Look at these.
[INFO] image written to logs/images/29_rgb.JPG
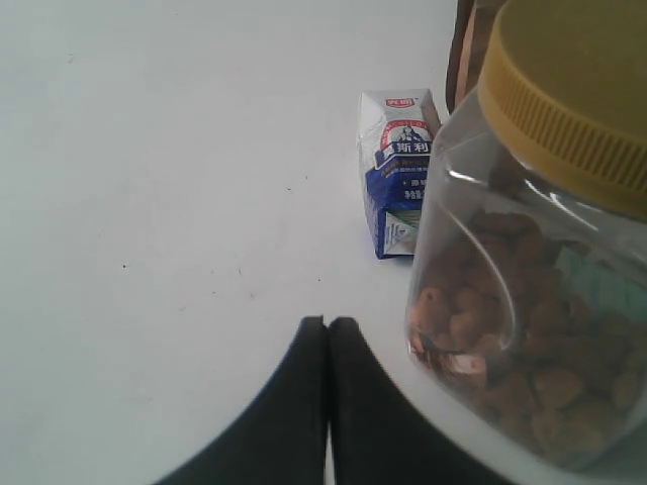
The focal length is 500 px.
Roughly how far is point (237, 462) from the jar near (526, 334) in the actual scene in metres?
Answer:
0.119 m
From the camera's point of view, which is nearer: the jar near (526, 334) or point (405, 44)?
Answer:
The jar near (526, 334)
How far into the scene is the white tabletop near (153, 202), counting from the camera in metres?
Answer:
0.315 m
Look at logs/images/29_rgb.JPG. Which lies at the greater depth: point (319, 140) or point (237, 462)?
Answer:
Point (319, 140)
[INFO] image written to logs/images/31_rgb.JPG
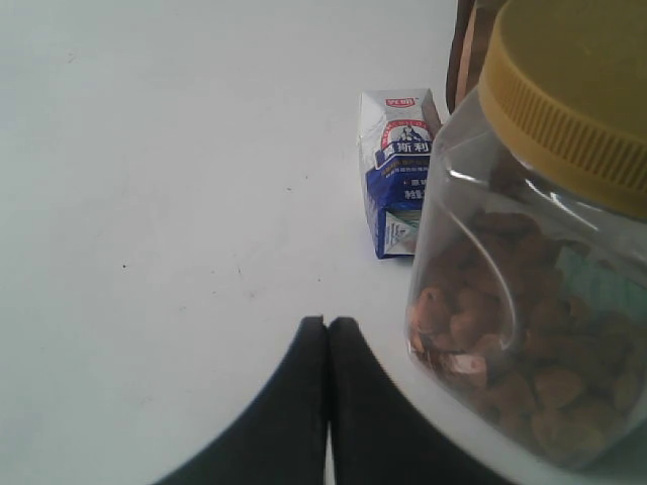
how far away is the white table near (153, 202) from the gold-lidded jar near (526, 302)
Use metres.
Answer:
0.239 m
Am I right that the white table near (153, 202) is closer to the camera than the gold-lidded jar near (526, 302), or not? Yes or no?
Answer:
No
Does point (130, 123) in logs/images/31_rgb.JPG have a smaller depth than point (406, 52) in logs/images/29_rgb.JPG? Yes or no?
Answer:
Yes
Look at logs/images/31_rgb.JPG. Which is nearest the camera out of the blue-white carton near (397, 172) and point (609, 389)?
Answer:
Point (609, 389)
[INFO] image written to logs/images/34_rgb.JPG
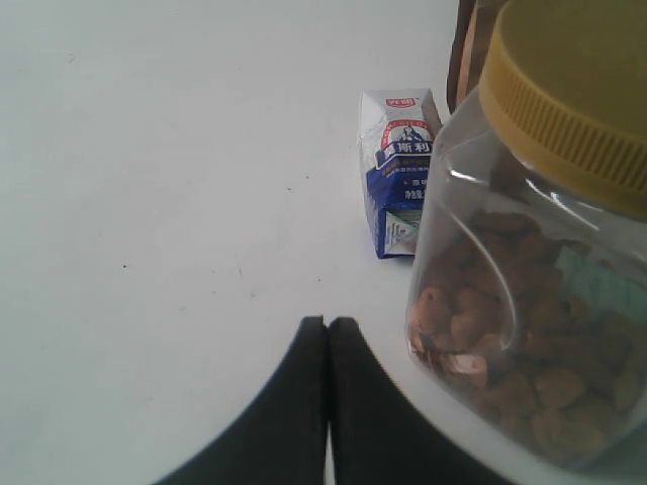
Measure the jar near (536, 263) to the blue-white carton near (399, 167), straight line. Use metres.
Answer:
0.125 m
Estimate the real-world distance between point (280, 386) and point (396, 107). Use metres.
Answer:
0.233 m
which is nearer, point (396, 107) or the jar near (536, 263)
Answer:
The jar near (536, 263)
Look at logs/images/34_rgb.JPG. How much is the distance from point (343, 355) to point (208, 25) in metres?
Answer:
0.457 m
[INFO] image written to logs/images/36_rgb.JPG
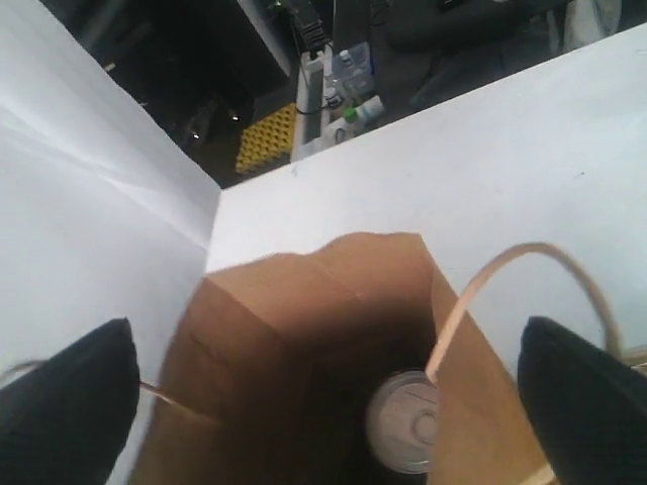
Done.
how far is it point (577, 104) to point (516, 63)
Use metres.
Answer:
1.062 m
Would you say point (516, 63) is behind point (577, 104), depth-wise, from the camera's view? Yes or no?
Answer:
Yes
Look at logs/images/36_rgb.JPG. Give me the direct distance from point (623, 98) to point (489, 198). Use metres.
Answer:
0.178 m
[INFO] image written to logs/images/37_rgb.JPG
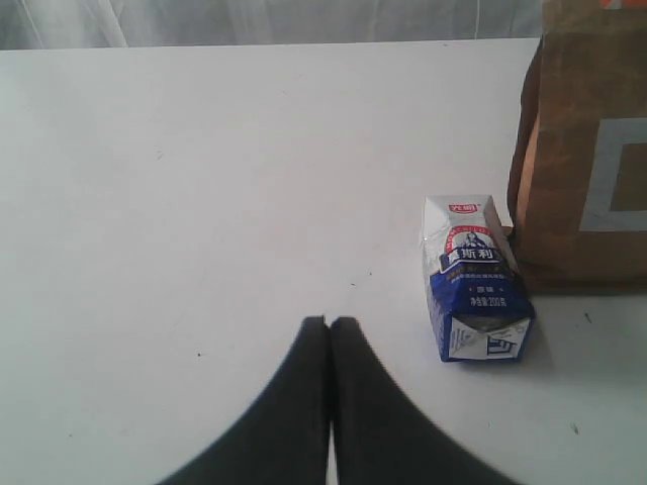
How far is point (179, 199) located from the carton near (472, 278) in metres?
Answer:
0.266 m
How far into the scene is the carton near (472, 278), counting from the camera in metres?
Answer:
0.263 m
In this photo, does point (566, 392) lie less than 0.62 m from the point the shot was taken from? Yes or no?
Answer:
Yes
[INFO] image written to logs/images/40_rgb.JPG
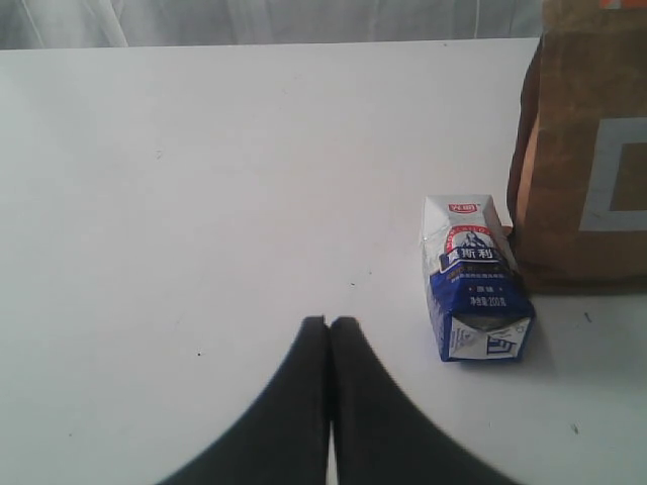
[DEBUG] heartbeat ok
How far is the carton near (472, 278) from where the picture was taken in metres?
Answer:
0.258 m
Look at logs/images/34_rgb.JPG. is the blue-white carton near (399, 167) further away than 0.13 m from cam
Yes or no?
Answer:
Yes
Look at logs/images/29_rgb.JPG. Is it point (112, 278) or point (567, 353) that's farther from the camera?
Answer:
Point (112, 278)
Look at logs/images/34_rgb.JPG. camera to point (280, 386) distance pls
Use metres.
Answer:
0.085 m
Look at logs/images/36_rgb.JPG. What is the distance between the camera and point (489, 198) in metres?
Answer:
0.583 m
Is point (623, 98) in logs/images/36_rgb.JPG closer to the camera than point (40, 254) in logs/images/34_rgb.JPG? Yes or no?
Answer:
No
